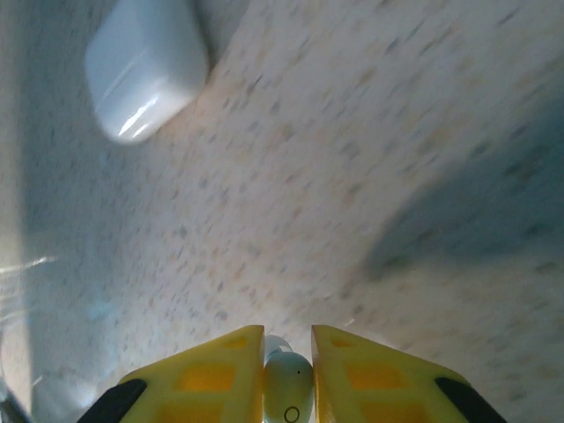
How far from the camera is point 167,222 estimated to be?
0.505 ft

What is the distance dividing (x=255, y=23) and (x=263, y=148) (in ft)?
0.127

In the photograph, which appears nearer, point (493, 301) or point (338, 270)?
point (493, 301)

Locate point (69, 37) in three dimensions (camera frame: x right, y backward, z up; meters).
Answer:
(-0.114, -0.182, 0.095)

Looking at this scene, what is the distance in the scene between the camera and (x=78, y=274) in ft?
0.741

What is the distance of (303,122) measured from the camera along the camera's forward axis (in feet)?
0.336

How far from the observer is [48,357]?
296mm

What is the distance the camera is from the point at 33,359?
0.327 metres

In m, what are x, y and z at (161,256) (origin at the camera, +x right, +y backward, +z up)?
(-0.057, -0.161, -0.019)

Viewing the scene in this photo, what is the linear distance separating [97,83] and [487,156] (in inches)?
5.30

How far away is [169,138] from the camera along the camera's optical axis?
0.469 ft

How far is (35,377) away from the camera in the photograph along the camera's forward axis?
333 millimetres

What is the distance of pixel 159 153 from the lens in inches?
5.87

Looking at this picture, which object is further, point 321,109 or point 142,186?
point 142,186

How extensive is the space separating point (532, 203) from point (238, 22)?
3.87 inches

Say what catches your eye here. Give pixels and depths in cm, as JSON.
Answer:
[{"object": "pale earbud", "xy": [288, 392], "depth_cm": 8.1}]

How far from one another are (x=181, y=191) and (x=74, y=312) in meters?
0.165
